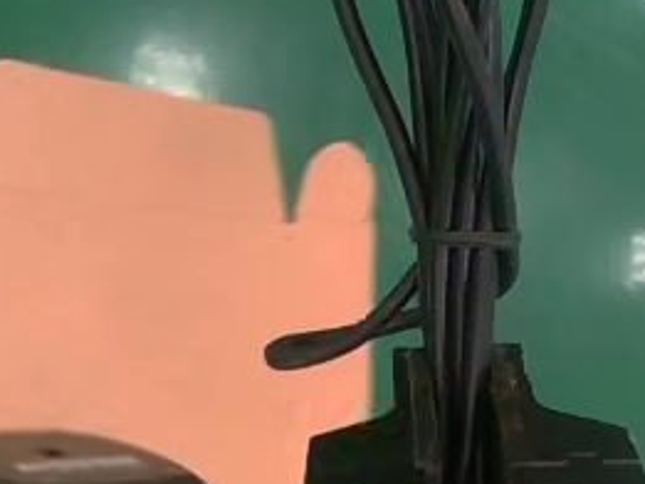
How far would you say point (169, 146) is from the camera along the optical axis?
437 mm

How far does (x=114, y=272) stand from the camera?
1.381 feet

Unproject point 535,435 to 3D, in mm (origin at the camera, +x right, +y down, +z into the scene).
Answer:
(26, 24, 131)

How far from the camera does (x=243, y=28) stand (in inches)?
22.75

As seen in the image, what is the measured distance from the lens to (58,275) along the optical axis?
0.41 metres

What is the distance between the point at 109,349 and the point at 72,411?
0.03 metres

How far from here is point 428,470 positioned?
0.13 metres

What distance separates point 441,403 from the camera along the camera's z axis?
5.58 inches

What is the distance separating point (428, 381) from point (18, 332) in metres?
0.28

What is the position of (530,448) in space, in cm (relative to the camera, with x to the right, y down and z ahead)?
(2.5, 2.5, 12.8)

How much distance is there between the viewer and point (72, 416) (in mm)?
405

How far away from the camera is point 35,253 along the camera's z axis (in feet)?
1.32

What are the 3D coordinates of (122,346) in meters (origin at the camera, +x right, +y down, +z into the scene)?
(-0.077, 0.041, 0.420)

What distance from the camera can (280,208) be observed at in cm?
47.3
